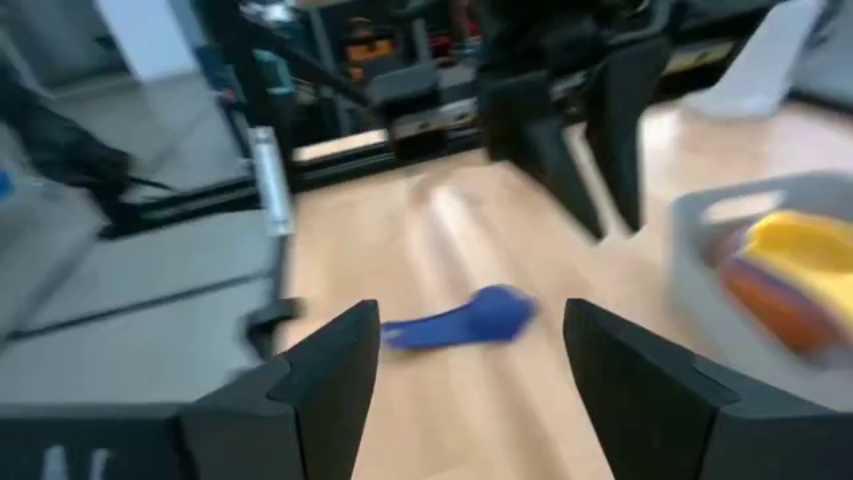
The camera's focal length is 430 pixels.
- Along the approach axis only, how far from the fingertips to the pale grey basket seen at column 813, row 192?
- around 9.0 inches
- does the gripper need to shift right to line up with the pale grey basket
- yep
